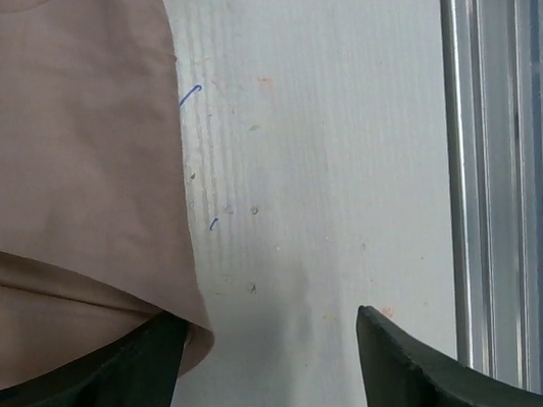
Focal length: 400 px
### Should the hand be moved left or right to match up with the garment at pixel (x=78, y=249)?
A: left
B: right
A: left

